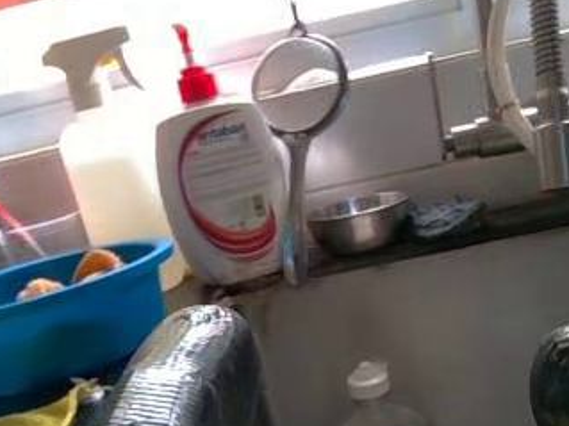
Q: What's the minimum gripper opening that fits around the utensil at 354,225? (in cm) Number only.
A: 7.5
